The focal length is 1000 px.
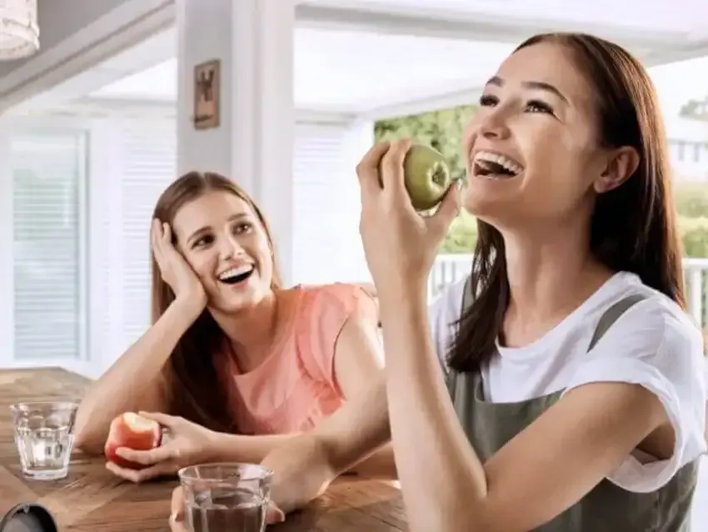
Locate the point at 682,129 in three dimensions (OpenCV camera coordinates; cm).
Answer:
(135, -56, 411)

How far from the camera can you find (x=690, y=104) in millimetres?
4188

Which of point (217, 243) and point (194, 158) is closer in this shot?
point (217, 243)

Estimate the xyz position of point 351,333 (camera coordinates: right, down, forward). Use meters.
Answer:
(0.00, 0.11, 1.70)

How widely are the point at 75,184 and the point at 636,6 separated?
3.59 m

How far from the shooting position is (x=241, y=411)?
5.74ft

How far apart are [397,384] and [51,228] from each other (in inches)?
202

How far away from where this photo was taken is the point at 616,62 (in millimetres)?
1029

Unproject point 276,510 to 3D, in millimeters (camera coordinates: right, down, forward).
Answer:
(-87, 272, 1111)

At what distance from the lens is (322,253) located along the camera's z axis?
21.6 ft

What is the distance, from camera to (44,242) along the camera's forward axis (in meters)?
5.75

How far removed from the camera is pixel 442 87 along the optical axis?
554 centimetres

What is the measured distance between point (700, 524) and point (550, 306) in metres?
2.85

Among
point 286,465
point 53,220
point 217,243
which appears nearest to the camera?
point 286,465

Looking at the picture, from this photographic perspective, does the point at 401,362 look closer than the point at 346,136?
Yes

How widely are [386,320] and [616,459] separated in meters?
0.25

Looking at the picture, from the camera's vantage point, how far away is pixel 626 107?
1032mm

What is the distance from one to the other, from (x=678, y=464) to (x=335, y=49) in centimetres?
395

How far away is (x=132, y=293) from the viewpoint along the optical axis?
5.91 m

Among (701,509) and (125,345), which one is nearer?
(701,509)

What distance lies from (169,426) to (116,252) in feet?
15.1

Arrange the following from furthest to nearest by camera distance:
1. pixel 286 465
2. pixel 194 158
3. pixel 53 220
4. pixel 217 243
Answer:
pixel 53 220 → pixel 194 158 → pixel 217 243 → pixel 286 465

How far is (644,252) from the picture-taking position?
3.55 feet
